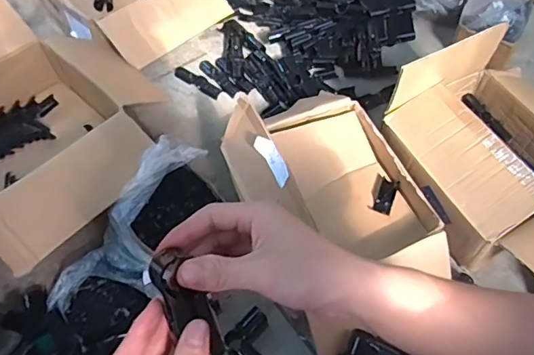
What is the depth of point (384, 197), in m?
0.91
